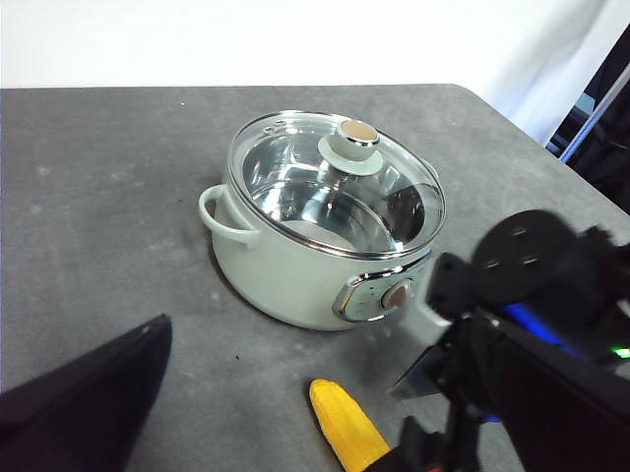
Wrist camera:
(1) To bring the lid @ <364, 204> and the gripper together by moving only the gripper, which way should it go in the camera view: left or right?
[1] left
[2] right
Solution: [2]
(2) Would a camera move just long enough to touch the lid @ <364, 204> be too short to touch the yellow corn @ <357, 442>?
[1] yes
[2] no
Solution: [2]
